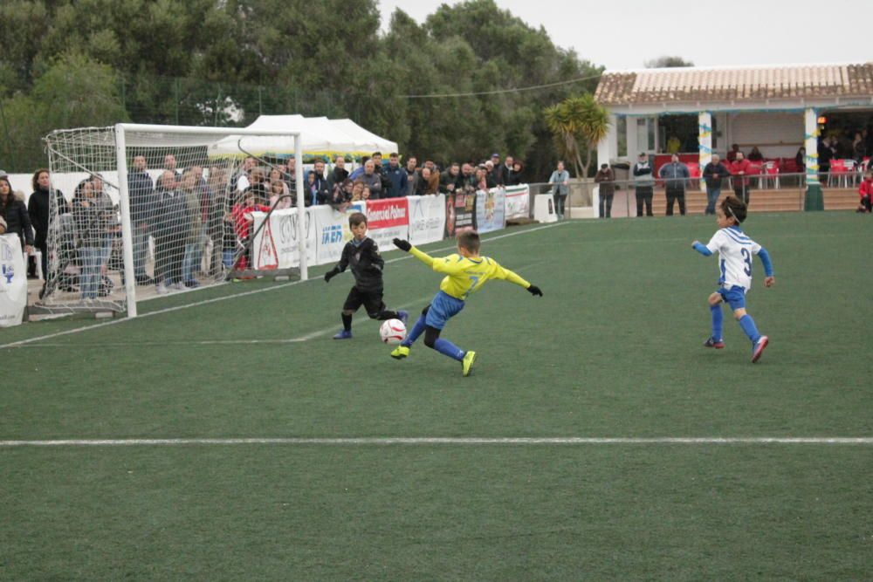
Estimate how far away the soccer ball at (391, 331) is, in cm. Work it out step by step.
Opposite edges: (379, 331), (406, 331)
Actual size ≈ 24.8 cm
Size in the image = 406 − 379 = 27 px
Focal length ≈ 1200 px
Distance from the camera = focal length × actual size / size in the image = 1200 × 24.8 / 27 = 1102.2 cm
